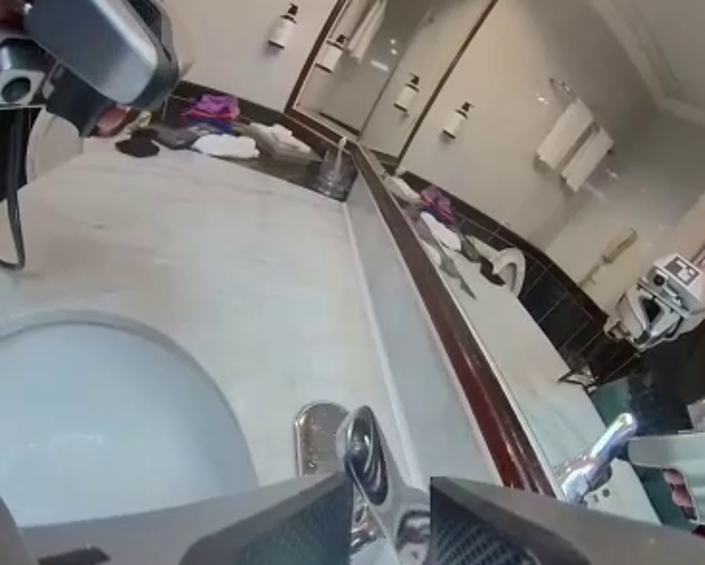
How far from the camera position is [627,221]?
3.842 feet

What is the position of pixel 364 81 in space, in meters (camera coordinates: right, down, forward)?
(0.028, -0.879, 1.175)

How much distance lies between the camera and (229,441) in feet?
0.706

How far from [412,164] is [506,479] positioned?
1.358m

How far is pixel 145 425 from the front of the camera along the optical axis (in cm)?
19.4

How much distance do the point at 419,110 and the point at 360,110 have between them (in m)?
0.260

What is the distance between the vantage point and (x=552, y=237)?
158.1 centimetres

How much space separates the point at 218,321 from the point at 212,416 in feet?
0.378

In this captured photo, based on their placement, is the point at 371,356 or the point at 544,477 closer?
the point at 544,477

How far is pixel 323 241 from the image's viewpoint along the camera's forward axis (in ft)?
1.902

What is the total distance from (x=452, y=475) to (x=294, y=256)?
1.302ft

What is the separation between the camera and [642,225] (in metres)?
1.093

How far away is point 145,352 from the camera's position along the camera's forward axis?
0.809 feet

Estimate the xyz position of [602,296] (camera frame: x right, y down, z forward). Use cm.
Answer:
(133.8, 3.5, 123.5)

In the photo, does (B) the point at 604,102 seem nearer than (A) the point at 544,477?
No

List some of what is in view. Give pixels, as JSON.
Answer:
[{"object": "basin", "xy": [45, 406]}]

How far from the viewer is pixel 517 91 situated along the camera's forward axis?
110.5cm

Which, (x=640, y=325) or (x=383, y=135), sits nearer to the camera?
(x=640, y=325)
